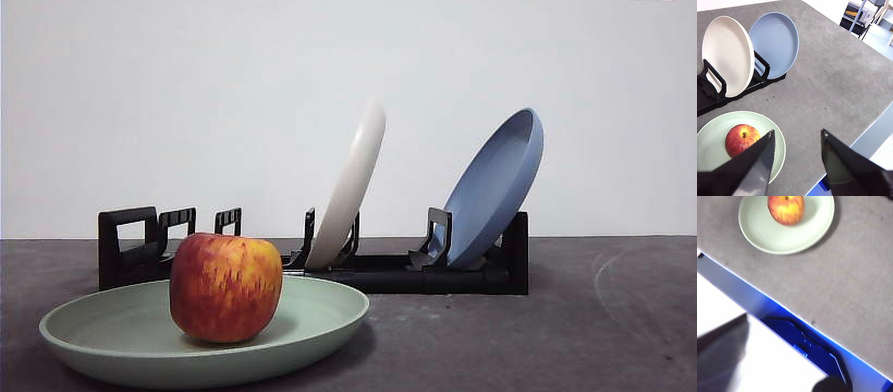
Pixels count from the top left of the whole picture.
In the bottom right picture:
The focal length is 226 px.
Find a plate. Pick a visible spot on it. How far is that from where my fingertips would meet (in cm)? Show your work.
Where the fingertips would meet: pixel (826, 318), depth ≈ 13.4 cm
Plate: pixel (808, 210), depth ≈ 48.5 cm
Forward = object depth - fingertip depth = 48.5 - 13.4 = 35.1 cm
Right of the fingertips ≈ -4.0 cm
Down from the fingertips ≈ -16.3 cm
Straight-line distance = √(forward² + right² + down²) = √(35.1² + (-4.0)² + (-16.3)²) = 38.9 cm
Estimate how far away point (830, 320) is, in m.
0.412
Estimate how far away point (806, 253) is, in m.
0.457
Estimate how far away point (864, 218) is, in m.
0.468
